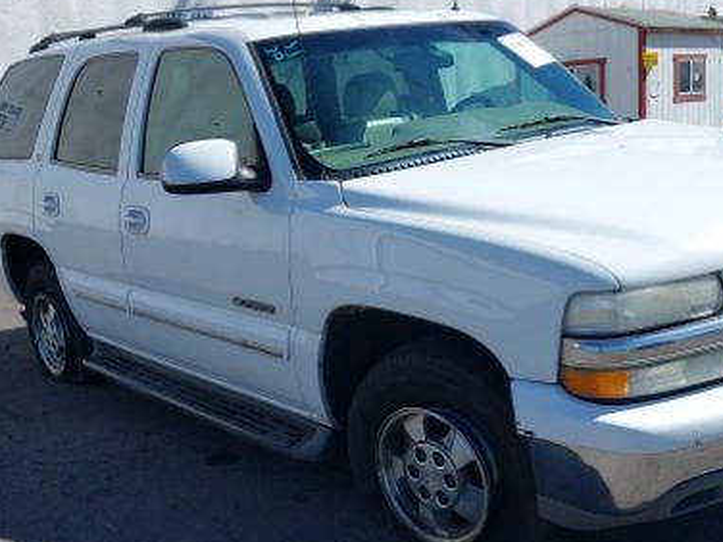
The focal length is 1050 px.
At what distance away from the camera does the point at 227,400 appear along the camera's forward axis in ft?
14.5

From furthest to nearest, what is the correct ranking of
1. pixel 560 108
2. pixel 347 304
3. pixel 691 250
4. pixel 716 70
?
pixel 716 70 > pixel 560 108 > pixel 347 304 > pixel 691 250

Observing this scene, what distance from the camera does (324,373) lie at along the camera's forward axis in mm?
3856

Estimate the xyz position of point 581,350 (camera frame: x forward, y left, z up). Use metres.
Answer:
(2.92, -0.62, -0.22)

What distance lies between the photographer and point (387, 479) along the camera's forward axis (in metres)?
3.73

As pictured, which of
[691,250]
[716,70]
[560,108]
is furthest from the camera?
[716,70]

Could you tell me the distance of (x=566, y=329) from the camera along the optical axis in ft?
9.64

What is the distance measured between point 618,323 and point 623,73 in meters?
14.7

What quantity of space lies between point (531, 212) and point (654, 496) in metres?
0.92

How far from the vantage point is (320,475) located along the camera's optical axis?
4.54m

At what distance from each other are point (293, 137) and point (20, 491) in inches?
79.0

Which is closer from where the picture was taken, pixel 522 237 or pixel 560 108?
pixel 522 237

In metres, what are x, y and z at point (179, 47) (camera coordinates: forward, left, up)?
(4.61, 0.79, 0.98)

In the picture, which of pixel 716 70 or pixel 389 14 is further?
pixel 716 70

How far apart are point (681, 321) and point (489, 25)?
2.35 m

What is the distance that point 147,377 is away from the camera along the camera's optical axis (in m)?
4.97

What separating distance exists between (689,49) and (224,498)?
15352 millimetres

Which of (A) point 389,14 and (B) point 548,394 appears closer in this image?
(B) point 548,394

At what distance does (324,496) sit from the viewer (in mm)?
4313

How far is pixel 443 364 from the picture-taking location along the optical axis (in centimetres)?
336

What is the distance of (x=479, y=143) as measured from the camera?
4.05 m

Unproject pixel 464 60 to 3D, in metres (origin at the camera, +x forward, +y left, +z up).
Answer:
(4.57, -0.45, 0.92)

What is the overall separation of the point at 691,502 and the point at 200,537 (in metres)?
1.89
